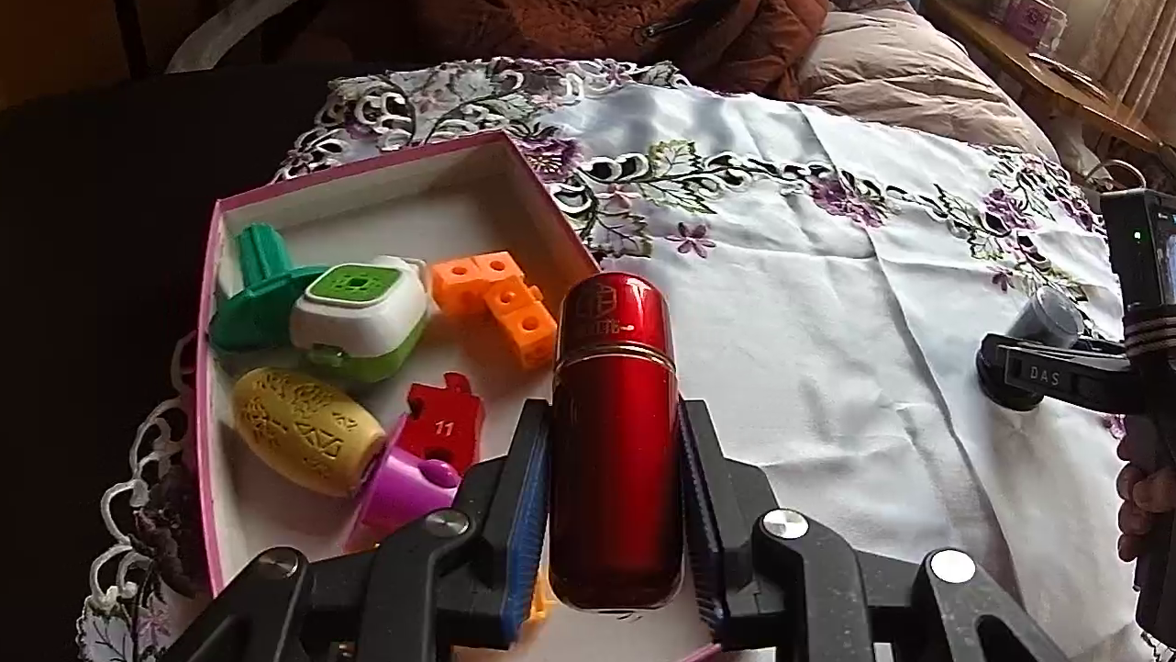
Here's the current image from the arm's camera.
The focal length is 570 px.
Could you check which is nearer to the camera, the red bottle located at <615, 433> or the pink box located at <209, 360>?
red bottle
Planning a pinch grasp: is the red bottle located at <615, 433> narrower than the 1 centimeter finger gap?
No
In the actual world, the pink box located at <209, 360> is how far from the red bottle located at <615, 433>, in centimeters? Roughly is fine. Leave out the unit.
21
